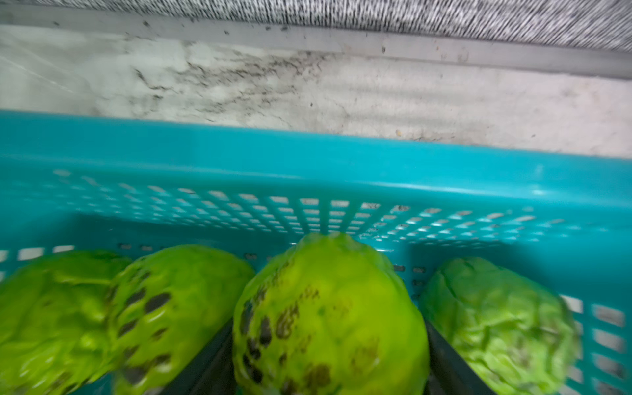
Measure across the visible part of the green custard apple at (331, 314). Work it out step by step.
True span ~ 5.7 cm
Edge pixels: (234, 314), (420, 314)
Apparent span = 420 - 234 = 186 px
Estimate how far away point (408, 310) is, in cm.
6.5
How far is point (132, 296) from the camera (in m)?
0.091
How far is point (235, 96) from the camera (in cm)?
16.1
